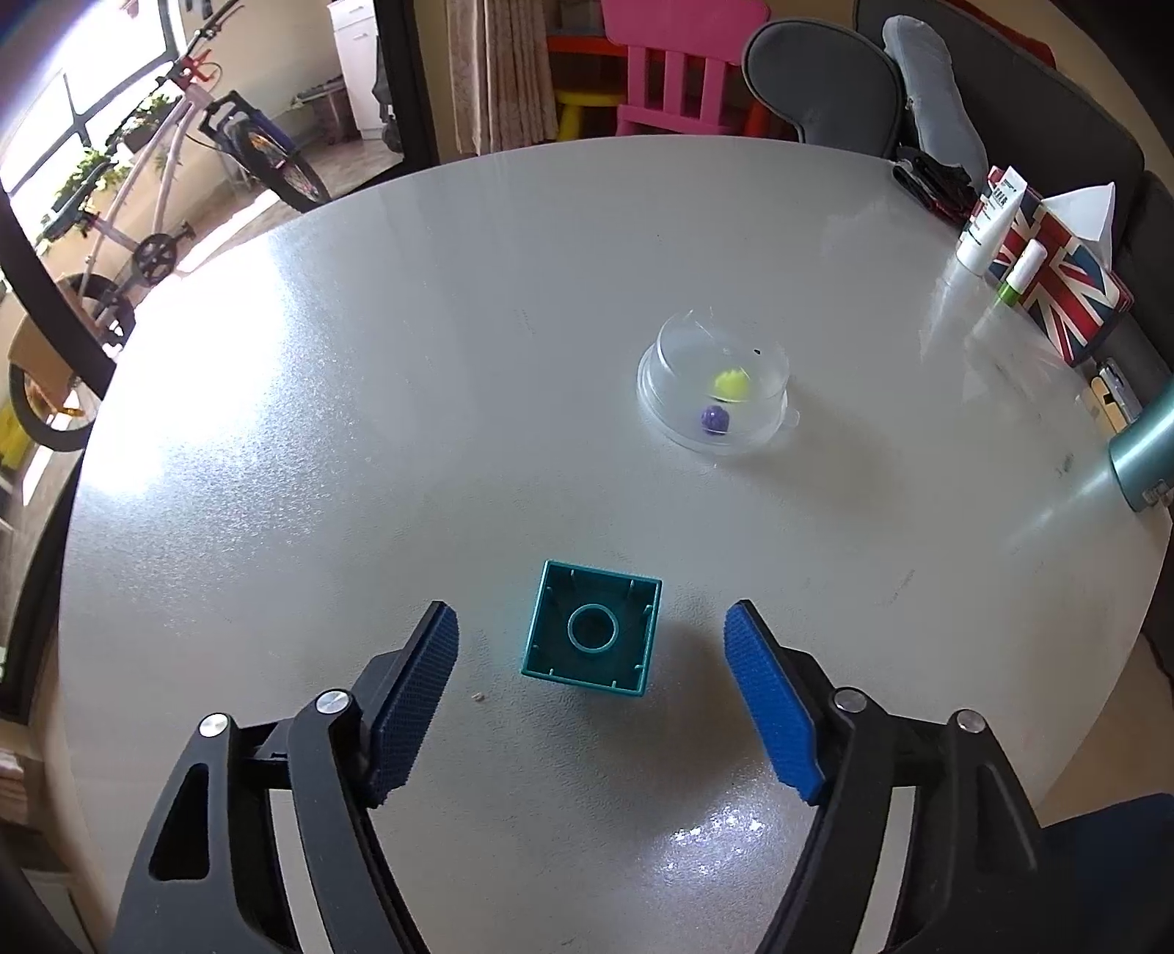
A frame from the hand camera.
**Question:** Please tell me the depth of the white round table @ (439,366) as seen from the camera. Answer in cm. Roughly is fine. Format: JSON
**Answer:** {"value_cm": 18}

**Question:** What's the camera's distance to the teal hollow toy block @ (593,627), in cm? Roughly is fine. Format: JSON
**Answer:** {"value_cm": 12}

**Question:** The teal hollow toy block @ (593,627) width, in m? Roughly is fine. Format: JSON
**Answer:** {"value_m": 0.03}

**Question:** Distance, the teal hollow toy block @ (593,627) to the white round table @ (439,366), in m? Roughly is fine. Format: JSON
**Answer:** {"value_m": 0.13}

